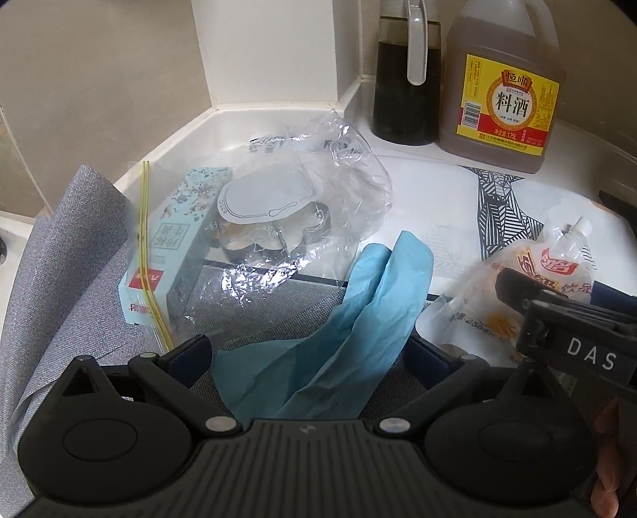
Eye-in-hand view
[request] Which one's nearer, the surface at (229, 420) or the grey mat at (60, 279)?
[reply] the surface at (229, 420)
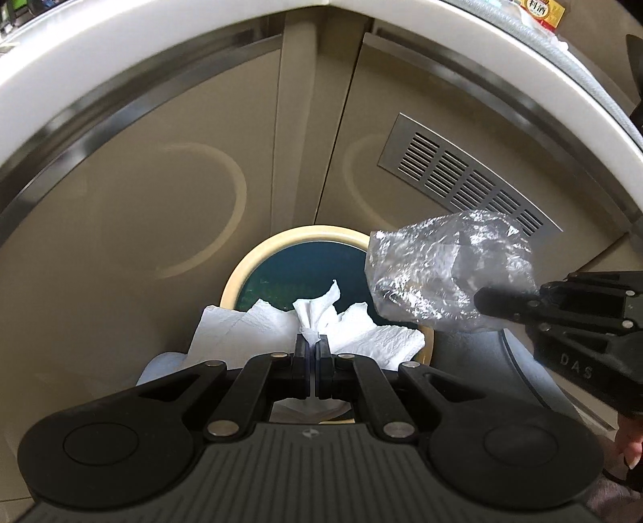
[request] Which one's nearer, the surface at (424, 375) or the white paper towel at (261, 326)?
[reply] the surface at (424, 375)
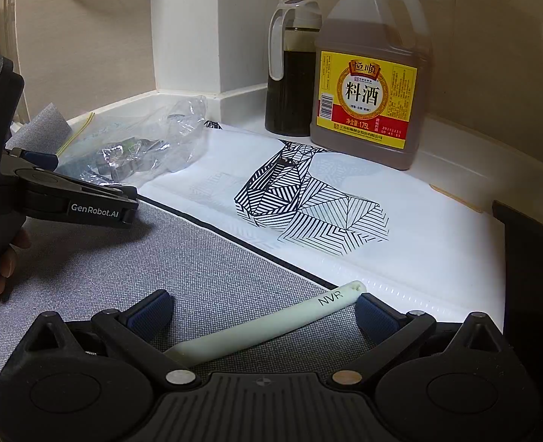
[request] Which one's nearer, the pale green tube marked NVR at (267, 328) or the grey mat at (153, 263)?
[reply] the pale green tube marked NVR
